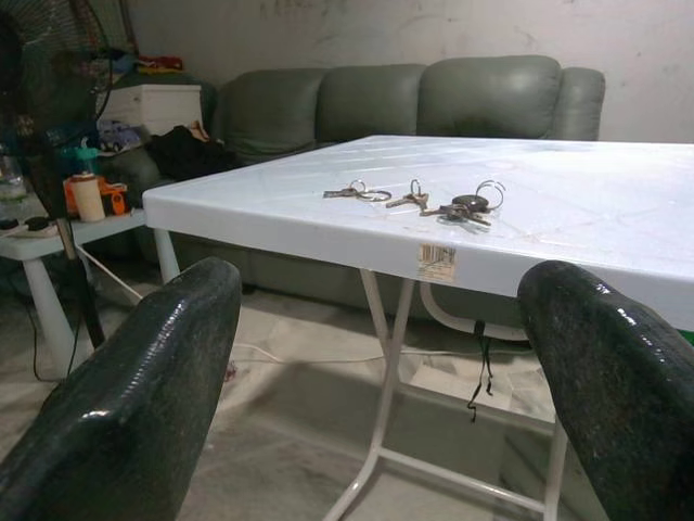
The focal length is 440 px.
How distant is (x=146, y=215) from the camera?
55.2 centimetres

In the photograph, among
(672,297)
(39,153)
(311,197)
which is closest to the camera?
(672,297)

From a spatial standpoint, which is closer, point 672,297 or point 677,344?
point 677,344

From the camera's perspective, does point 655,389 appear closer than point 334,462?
Yes

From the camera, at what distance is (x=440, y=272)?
390mm

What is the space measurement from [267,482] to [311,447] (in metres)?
0.144

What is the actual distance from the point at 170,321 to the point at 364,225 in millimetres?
363

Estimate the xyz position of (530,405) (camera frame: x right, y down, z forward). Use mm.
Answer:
(527, 421, 1236)

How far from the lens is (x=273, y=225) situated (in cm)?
46.8

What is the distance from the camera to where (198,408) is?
7.3 cm

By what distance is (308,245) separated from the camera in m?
0.452

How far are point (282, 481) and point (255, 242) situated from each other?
2.507 ft

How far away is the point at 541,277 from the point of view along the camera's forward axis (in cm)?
9.5

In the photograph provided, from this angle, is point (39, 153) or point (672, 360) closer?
point (672, 360)

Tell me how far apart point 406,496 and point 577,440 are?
1.032 m

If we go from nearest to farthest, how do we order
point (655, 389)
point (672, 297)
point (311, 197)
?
point (655, 389)
point (672, 297)
point (311, 197)

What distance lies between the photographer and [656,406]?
0.198 ft

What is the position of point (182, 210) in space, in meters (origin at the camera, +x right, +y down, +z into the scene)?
(-0.193, -0.055, 0.524)

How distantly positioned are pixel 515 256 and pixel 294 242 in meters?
0.218

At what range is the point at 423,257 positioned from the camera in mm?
394

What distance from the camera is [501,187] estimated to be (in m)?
0.565

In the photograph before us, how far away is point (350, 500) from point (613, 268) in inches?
30.07

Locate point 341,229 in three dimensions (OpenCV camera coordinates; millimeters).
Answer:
(-4, -26, 429)
